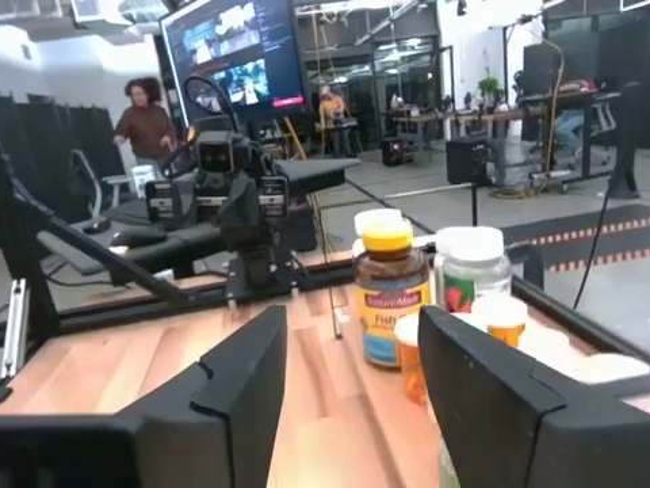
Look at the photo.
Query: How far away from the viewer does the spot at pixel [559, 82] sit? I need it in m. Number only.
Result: 3.968
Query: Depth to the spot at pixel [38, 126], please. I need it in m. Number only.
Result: 4.227
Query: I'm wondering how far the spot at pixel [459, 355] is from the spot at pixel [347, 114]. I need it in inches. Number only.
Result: 214.8
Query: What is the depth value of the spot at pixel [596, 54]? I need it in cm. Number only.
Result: 385.7
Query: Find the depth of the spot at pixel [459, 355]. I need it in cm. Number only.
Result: 8.3
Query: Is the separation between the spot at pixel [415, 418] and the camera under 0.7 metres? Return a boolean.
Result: True
